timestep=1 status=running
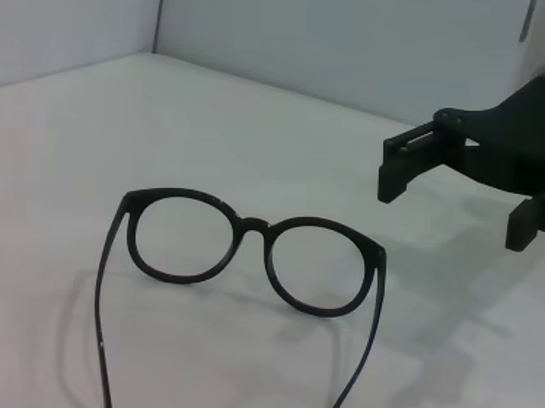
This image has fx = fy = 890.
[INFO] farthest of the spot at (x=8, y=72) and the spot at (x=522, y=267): the spot at (x=8, y=72)
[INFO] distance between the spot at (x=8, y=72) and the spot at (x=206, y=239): 29.2 cm
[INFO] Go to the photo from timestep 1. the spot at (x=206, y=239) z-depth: 56.0 cm
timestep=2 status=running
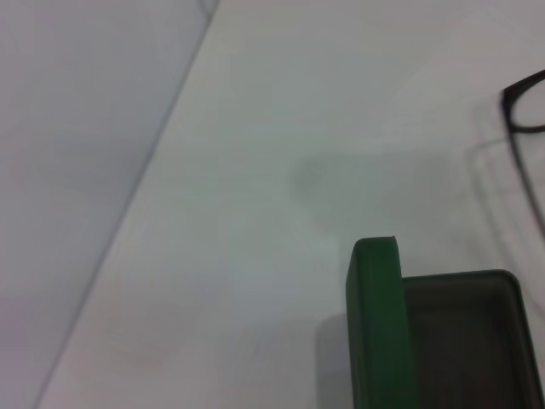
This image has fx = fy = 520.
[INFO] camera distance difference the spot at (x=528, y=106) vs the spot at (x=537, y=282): 4.8 cm
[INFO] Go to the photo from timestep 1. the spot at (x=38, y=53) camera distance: 77.9 cm
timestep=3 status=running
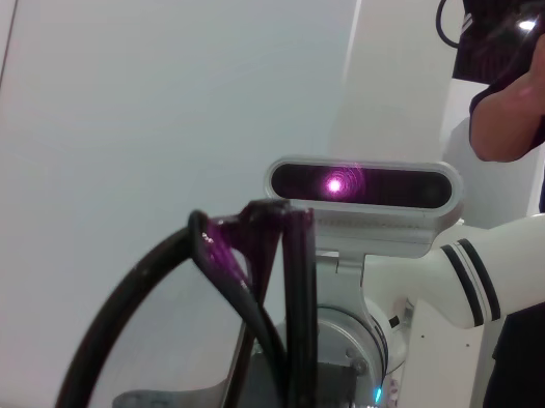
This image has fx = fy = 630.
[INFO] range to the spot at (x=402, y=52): 185.4 cm
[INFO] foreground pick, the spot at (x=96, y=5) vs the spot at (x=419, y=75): the spot at (x=96, y=5)
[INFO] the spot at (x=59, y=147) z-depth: 71.9 cm
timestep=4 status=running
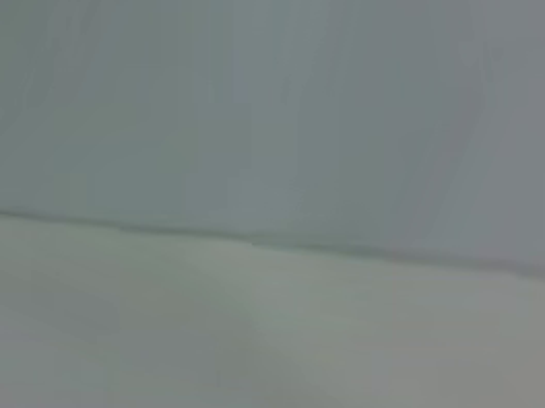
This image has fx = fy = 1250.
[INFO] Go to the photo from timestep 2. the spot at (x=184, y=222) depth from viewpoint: 36.7 cm
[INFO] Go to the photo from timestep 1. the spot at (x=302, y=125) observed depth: 83.9 cm
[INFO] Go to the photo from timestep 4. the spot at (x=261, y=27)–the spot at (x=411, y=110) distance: 8.6 cm
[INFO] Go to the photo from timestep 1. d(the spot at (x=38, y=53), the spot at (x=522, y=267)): 44.8 cm
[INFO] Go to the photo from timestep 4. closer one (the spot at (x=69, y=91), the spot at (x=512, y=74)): the spot at (x=69, y=91)
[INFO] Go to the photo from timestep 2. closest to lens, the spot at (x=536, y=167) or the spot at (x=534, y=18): the spot at (x=536, y=167)
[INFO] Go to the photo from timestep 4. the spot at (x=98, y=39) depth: 37.3 cm
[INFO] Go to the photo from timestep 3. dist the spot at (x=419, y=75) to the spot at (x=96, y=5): 130.0 cm
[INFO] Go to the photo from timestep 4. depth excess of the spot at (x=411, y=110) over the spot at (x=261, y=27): 6.3 cm
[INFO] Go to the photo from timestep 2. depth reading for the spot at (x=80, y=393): 33.1 cm
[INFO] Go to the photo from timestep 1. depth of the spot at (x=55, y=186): 59.3 cm
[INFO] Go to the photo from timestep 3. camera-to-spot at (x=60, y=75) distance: 72.2 cm
